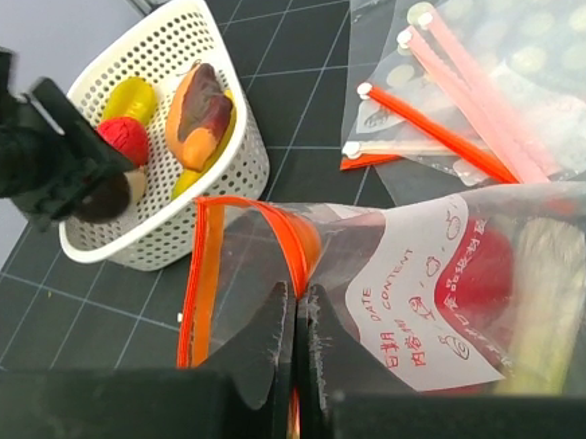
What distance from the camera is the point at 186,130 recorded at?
0.547m

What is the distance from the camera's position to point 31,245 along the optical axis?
749mm

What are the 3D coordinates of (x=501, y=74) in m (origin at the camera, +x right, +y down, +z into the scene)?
(0.183, -0.127, 0.459)

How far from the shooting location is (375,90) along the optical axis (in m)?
0.524

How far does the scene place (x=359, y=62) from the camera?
1.872 ft

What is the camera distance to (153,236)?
1.681 feet

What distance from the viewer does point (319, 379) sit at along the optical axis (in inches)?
3.18

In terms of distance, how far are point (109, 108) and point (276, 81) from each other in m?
0.233

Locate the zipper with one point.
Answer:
[195, 278]

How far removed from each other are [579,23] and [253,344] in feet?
1.527

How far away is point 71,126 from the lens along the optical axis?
0.478m

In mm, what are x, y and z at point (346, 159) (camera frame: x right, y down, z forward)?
(51, -58, 508)

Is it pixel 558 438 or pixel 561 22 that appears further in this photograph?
pixel 561 22

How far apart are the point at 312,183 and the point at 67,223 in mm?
259

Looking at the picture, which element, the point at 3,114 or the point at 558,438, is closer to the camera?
the point at 558,438

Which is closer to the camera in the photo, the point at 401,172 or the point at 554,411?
the point at 554,411

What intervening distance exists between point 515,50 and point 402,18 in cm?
14.5

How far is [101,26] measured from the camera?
90.2 cm
